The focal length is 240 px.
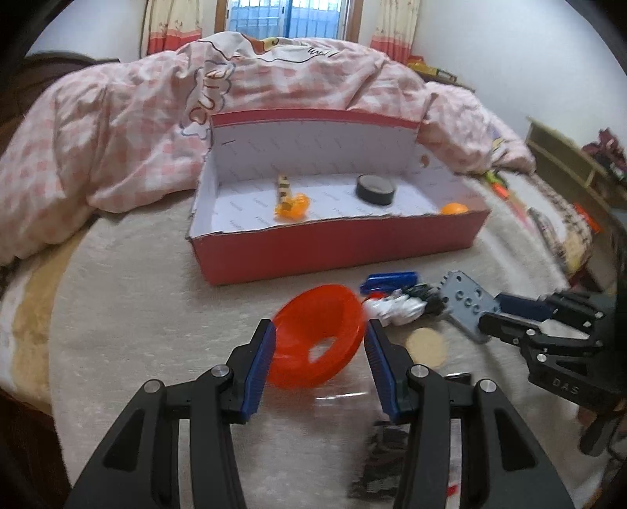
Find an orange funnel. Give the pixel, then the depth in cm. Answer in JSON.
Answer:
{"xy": [319, 336], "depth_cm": 14.3}

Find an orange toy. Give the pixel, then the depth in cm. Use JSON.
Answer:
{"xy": [292, 206], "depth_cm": 22.1}

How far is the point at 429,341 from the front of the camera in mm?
145

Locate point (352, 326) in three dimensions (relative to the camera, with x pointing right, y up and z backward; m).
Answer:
(0.017, -0.033, -0.119)

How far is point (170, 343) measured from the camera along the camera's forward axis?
0.135 metres

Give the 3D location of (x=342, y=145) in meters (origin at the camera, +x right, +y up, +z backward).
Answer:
(0.031, 0.151, -0.282)

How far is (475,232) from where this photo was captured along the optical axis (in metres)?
0.218

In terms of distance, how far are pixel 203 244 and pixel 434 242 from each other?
0.632 ft

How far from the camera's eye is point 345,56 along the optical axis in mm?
268

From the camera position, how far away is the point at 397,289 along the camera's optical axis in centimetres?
17.4

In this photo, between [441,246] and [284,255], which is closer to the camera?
[284,255]

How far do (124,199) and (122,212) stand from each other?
1.9cm

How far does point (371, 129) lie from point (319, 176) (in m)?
0.094

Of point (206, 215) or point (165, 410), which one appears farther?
point (206, 215)

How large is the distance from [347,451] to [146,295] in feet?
0.601

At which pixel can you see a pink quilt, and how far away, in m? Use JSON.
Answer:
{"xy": [156, 130], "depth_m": 0.213}

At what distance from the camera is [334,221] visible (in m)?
0.156

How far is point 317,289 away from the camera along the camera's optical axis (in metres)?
0.147

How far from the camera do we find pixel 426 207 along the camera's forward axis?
0.913 ft

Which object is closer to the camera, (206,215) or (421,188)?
(206,215)

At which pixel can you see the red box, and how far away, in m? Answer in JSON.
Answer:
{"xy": [337, 250], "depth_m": 0.178}

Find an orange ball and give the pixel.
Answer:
(453, 208)
